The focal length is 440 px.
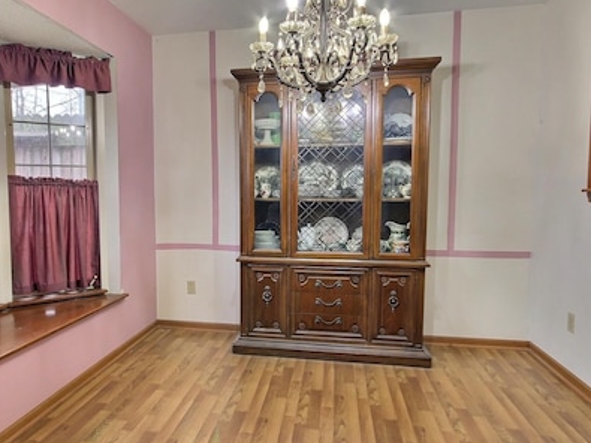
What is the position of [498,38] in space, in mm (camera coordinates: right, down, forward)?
(1495, -1379, 3570)

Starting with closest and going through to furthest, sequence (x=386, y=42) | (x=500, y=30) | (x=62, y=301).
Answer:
(x=386, y=42) < (x=62, y=301) < (x=500, y=30)

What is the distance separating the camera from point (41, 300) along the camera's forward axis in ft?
9.41

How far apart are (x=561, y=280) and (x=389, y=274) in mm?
1086

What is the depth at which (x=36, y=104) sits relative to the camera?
112 inches

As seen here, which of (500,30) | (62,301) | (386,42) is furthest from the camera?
(500,30)

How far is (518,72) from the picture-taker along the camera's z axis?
357 cm

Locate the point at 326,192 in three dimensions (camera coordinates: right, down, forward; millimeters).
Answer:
(217, -222, 3420)

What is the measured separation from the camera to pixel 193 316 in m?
3.90

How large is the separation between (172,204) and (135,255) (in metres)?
0.61

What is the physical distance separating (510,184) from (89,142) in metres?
3.22

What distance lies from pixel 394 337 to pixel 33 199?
274 cm

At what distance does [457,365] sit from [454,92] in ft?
6.69

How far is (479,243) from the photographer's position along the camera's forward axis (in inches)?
145

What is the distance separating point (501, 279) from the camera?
371 centimetres

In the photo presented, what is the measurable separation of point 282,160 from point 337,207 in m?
0.55

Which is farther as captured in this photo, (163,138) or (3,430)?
(163,138)

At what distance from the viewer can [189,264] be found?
3870 millimetres

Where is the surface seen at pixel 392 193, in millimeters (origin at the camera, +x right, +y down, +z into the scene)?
(686, -203, 3370)

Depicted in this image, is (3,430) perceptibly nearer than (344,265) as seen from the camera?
Yes

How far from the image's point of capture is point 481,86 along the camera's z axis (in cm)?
360

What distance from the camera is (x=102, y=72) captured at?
2974 millimetres
